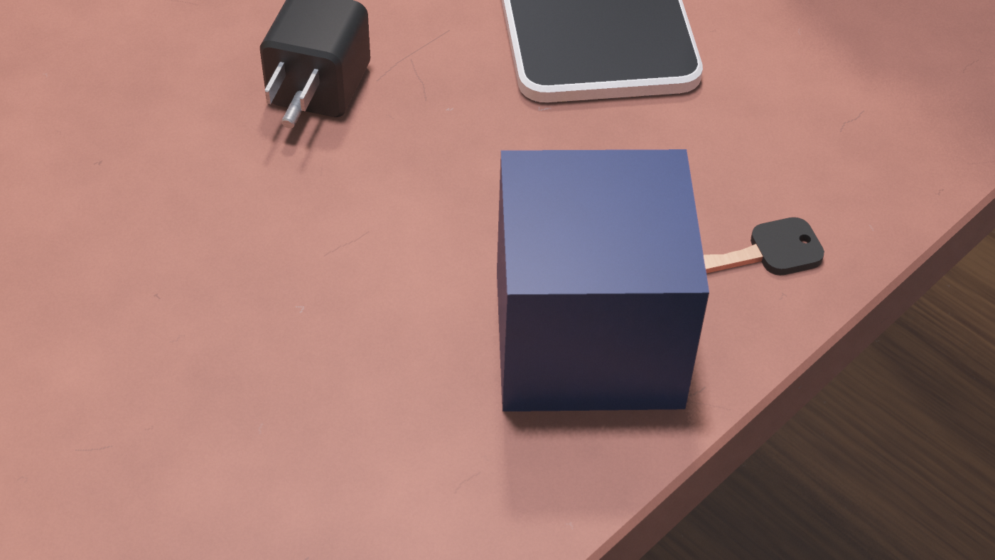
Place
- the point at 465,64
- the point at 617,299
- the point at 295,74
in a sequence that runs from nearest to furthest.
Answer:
the point at 617,299
the point at 295,74
the point at 465,64

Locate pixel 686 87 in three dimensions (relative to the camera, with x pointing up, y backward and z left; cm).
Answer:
(7.1, -54.7, -7.0)

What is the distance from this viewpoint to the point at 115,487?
0.435m

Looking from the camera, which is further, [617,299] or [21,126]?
[21,126]

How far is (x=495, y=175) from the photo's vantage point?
52.1cm

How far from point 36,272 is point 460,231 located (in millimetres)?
141

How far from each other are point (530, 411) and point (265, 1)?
0.218m

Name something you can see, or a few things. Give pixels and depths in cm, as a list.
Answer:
- key [775,249]: 49.7 cm
- plug [315,57]: 51.5 cm

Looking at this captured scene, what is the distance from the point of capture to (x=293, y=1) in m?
0.532

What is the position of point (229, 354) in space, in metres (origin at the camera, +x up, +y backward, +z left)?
(-0.024, -0.468, 0.084)

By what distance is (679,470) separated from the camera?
44.4cm

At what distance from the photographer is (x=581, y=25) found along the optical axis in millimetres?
561

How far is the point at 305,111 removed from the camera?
54.0 cm

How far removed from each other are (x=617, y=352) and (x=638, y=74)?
147mm

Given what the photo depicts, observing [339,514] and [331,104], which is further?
[331,104]

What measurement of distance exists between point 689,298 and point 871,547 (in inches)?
33.70

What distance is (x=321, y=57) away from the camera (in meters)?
0.515

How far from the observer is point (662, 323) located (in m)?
0.425
